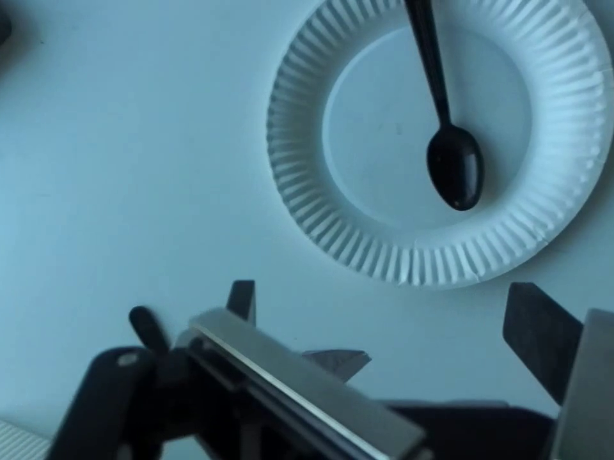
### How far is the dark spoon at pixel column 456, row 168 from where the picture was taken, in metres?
approximately 0.318m

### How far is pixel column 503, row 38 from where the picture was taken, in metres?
approximately 0.309m

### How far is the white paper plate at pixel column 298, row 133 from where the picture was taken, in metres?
approximately 0.337m

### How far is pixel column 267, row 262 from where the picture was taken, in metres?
approximately 0.366m

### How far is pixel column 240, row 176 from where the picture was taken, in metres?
approximately 0.357m

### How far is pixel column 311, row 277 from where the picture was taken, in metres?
approximately 0.362m

